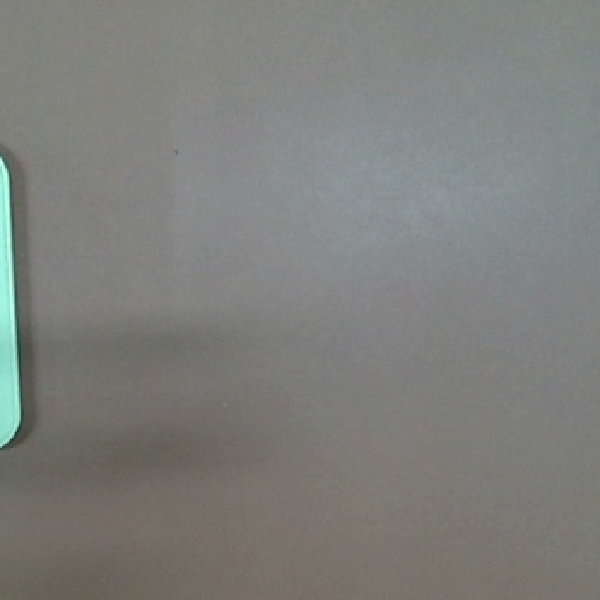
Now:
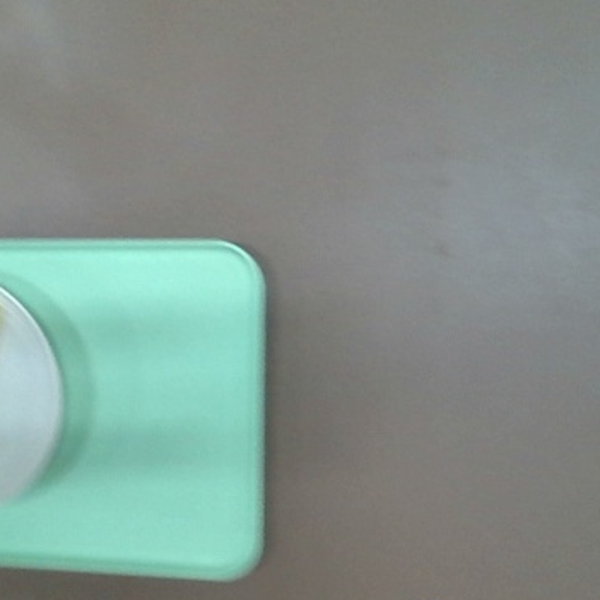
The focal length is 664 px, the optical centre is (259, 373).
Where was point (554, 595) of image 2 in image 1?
[277, 458]
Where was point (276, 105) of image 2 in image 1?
[14, 14]
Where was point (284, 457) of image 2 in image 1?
[37, 339]
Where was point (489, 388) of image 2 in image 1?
[212, 274]
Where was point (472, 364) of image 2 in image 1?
[196, 252]
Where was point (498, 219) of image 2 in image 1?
[212, 122]
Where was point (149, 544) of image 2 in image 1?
out of view
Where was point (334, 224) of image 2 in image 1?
[70, 125]
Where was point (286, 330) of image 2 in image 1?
[32, 223]
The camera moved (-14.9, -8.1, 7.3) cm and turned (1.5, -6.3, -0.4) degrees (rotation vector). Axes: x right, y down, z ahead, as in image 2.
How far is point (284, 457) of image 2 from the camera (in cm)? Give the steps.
In image 1: (37, 339)
Lens distortion: small
With the camera's turn undone = (37, 339) rotated by (-1.5, 6.3, 0.4) degrees = (116, 356)
Disparity in x = 116 - 284 = -168 px
Pixels from centre = 116 - 259 = -143 px
Depth = (focal length * move right - pixels from centre * move ahead) / disparity = (664 * (-14.9) - (-143) * 7.3) / (-168) = (-9893.6 - (-1043.9)) / (-168) = -8849.7 / (-168) = 52.7 cm
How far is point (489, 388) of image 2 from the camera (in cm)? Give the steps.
In image 1: (212, 274)
Lens distortion: small
With the camera's turn undone = (212, 274) rotated by (-1.5, 6.3, 0.4) degrees = (286, 292)
Disparity in x = 286 - 489 = -203 px
Pixels from centre = 286 - 259 = 27 px
Depth = (focal length * move right - pixels from centre * move ahead) / disparity = (664 * (-14.9) - 27 * 7.3) / (-203) = (-9893.6 - 197.1) / (-203) = -10090.7 / (-203) = 49.7 cm
